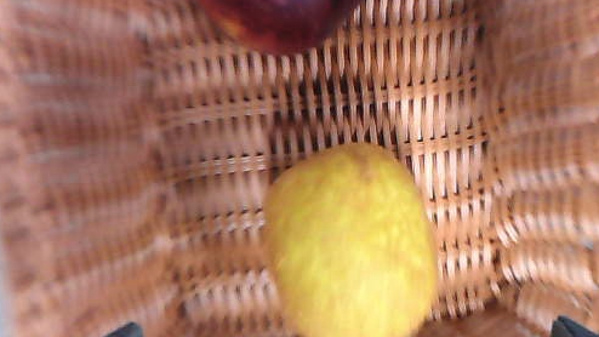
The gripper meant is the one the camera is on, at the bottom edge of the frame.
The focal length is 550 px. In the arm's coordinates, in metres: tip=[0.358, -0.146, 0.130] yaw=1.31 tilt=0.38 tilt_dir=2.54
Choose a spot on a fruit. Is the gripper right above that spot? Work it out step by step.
Fruit: at (349, 244)
Going straight down, the gripper lands at: (332, 295)
Error right in the image: about 0.005 m
Error up in the image: about 0.016 m
Image right, in the arm's axes = (cos(yaw), sin(yaw)) = (cos(1.31), sin(1.31)) = (0.258, 0.966)
Image up, in the arm's axes = (-sin(yaw), cos(yaw)) = (-0.966, 0.258)
Move = error right * image right + error up * image up = 0.005 * (0.258, 0.966) + 0.016 * (-0.966, 0.258) = (-0.014, 0.009) m
Target = tip + move = (0.358, -0.146) + (-0.014, 0.009) = (0.344, -0.137) m
Length of the move = sqrt((-0.014)^2 + 0.009^2) = 0.017 m
Lined up (within 0.02 m)? 0.017 < 0.02, so yes
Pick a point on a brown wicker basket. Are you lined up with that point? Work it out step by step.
Brown wicker basket: at (140, 132)
Going straight down, the gripper lands at: (332, 295)
Error right in the image: about -0.067 m
Error up in the image: about 0.056 m
Image right, in the arm's axes = (cos(yaw), sin(yaw)) = (cos(1.31), sin(1.31)) = (0.258, 0.966)
Image up, in the arm's axes = (-sin(yaw), cos(yaw)) = (-0.966, 0.258)
Move = error right * image right + error up * image up = -0.067 * (0.258, 0.966) + 0.056 * (-0.966, 0.258) = (-0.071, -0.050) m
Target = tip + move = (0.358, -0.146) + (-0.071, -0.050) = (0.287, -0.196) m
Length of the move = sqrt((-0.071)^2 + (-0.050)^2) = 0.087 m
Lined up (within 0.02 m)? 0.087 >= 0.02, so no
